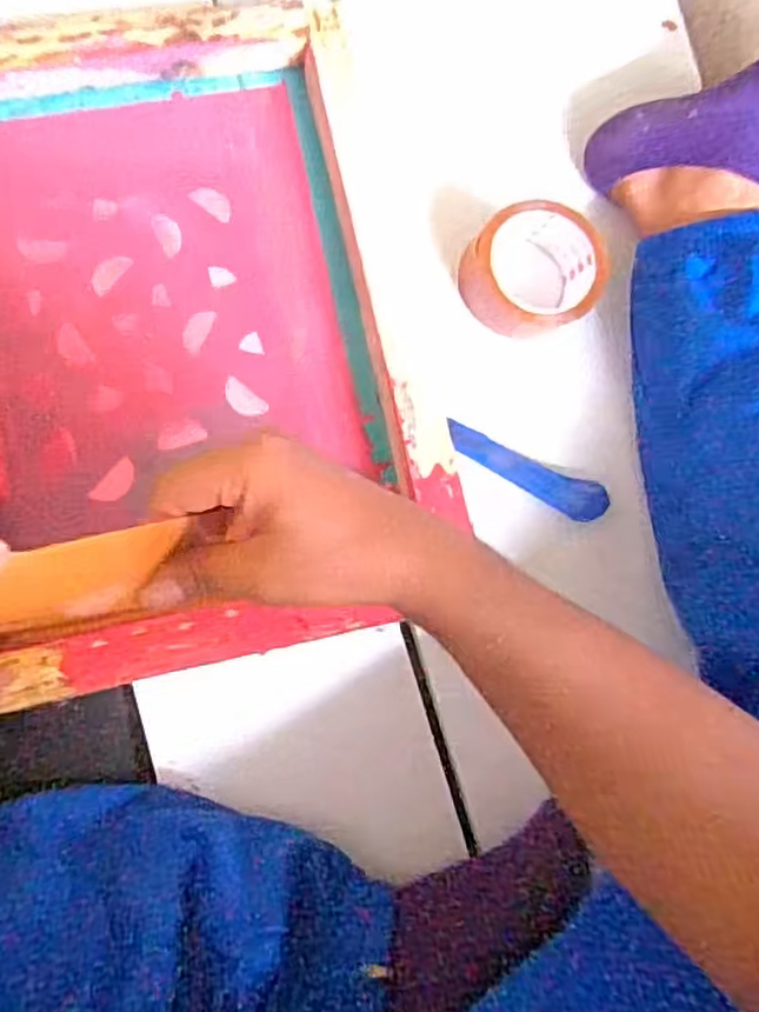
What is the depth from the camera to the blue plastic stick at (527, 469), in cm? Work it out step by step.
Edge pixels: (450, 439), (609, 508)
Real span across the line of sight ≈ 13.4 cm
Span in the image = sqrt((609 - 450)^2 + (508 - 439)^2) = 173 px
Focal length ≈ 730 px
Depth = focal length * real span / span in the image = 730 * 13.4 / 173 = 56.5 cm
